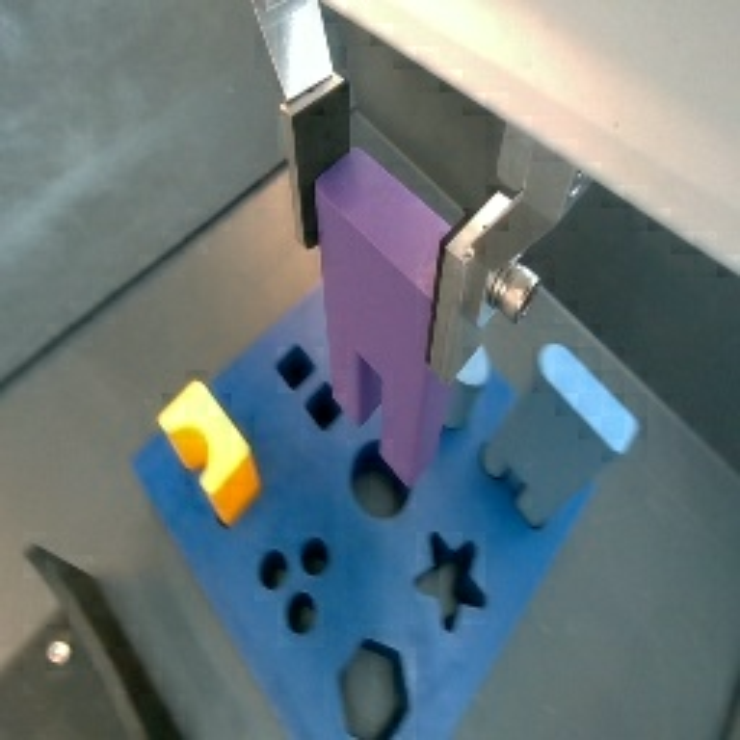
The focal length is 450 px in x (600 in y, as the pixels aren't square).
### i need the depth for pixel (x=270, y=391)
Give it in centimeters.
32.6 centimetres

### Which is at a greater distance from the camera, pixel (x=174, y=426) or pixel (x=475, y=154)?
pixel (x=475, y=154)

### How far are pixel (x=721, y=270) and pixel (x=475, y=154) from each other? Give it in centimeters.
21.5 centimetres

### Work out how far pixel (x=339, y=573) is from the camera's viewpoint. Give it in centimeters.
28.3 centimetres

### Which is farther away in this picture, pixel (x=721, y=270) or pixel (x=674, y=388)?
pixel (x=674, y=388)

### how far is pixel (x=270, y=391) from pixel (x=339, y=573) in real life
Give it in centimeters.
10.8 centimetres

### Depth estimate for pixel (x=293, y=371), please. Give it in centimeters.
35.4 centimetres

